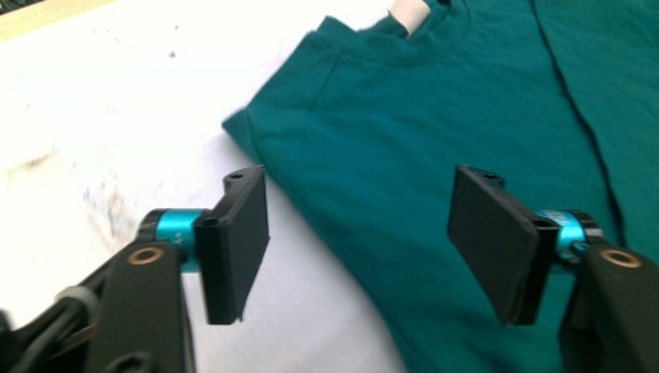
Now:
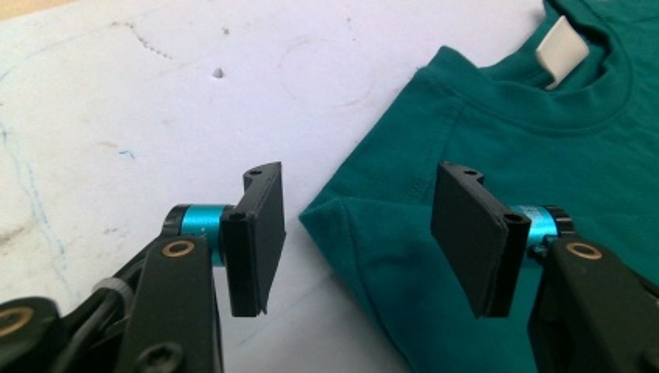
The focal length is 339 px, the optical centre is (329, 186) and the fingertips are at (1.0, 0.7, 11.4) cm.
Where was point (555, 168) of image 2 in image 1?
[401, 84]
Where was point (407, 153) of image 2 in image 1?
[298, 86]
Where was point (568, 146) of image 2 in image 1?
[411, 70]
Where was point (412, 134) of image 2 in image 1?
[303, 75]
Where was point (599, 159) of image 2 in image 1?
[433, 76]
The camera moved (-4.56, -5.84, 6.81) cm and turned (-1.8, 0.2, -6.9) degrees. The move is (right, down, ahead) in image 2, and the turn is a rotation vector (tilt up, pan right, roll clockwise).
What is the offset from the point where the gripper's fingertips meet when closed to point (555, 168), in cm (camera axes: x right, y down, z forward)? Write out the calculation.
In image 1: (401, 84)
Lens distortion: small
Corrected for the turn = (401, 84) rotated by (1.8, -0.2, 6.9) degrees = (413, 82)
Parallax in x = 413 - 555 = -142 px
Pixels from centre = 413 - 329 = 84 px
Depth = (focal length · move right - pixels from centre · move ahead) / parallax = (339 · (-4.56) - 84 · 6.81) / (-142) = (-1545.84 - 572.04) / (-142) = -2117.88 / (-142) = 14.9 cm
Right of the camera = (x - centre x) · depth / focal length = (555 - 329) · 14.9 / 339 = 9.9 cm
Down from the camera = (y - centre y) · depth / focal length = (168 - 186) · 14.9 / 339 = -0.8 cm
Offset = (right, down, depth) - fingertips = (9.9, -0.8, 14.9) - (1.0, 0.7, 11.4) = (8.9, -1.5, 3.5) cm
If I closed now, would that point be between the fingertips? no
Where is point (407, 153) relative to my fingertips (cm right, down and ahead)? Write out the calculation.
In image 1: (298, 86)
Lens distortion: small
Corrected for the turn = (298, 86) rotated by (1.8, -0.2, 6.9) degrees = (310, 71)
Parallax in x = 310 - 407 = -97 px
Pixels from centre = 310 - 329 = -19 px
Depth = (focal length · move right - pixels from centre · move ahead) / parallax = (339 · (-4.56) - (-19) · 6.81) / (-97) = (-1545.84 - (-129.39)) / (-97) = -1416.45 / (-97) = 14.6 cm
Right of the camera = (x - centre x) · depth / focal length = (407 - 329) · 14.6 / 339 = 3.4 cm
Down from the camera = (y - centre y) · depth / focal length = (153 - 186) · 14.6 / 339 = -1.4 cm
Offset = (right, down, depth) - fingertips = (3.4, -1.4, 14.6) - (1.0, 0.7, 11.4) = (2.4, -2.1, 3.2) cm
If I closed now, would that point be between the fingertips? no
